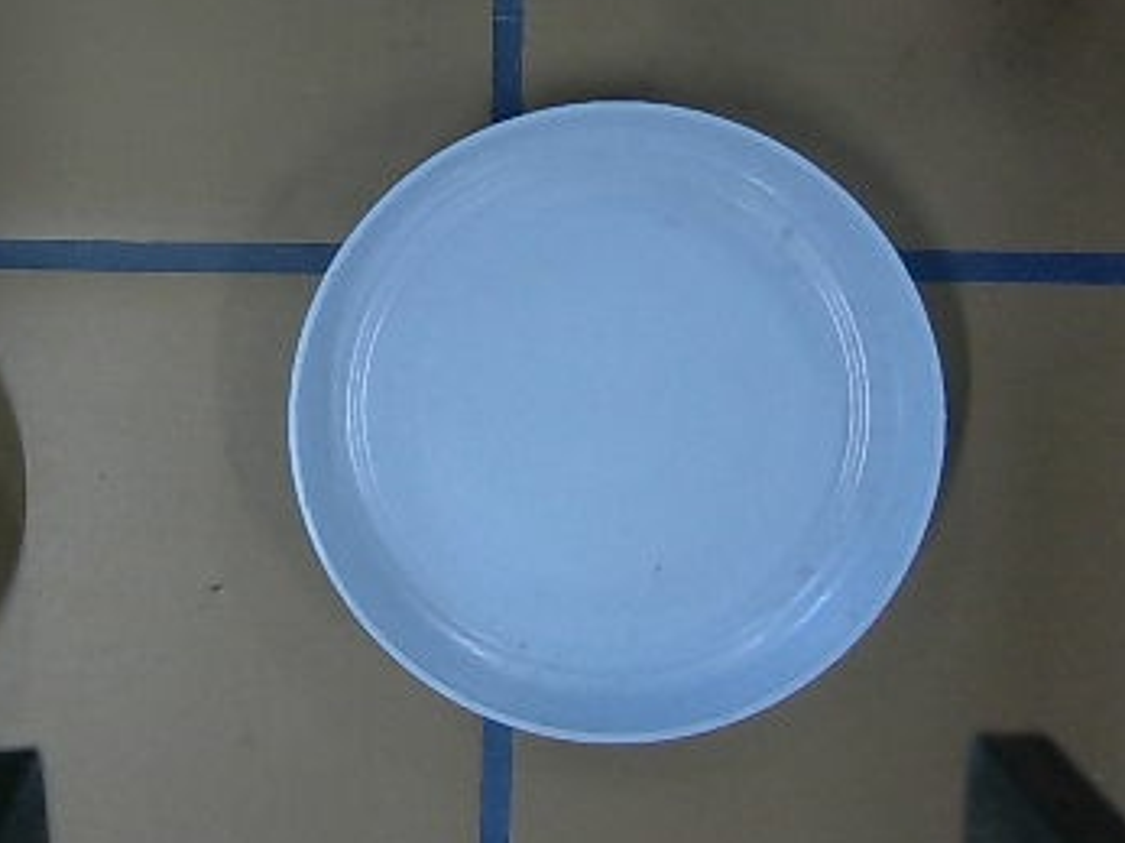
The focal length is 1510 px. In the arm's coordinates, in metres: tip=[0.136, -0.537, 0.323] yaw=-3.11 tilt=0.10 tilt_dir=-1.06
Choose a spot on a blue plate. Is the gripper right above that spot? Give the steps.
Blue plate: pixel (620, 413)
Spot straight below the gripper: (476, 393)
Error right in the picture ≈ 0.047 m
Error up in the picture ≈ -0.007 m
Picture right, in the arm's axes = (cos(yaw), sin(yaw)) = (cos(-3.11), sin(-3.11)) = (-1.000, -0.032)
Picture up, in the arm's axes = (-sin(yaw), cos(yaw)) = (0.032, -1.000)
Move = error right × picture right + error up × picture up = 0.047 × (-1.000, -0.032) + (-0.007) × (0.032, -1.000) = (-0.047, 0.005) m
Target = tip + move = (0.136, -0.537) + (-0.047, 0.005) = (0.089, -0.532) m
Length of the move = √((-0.047)² + 0.005²) = 0.047 m
Lined up (within 0.02 m)? 0.047 ≥ 0.02, so no
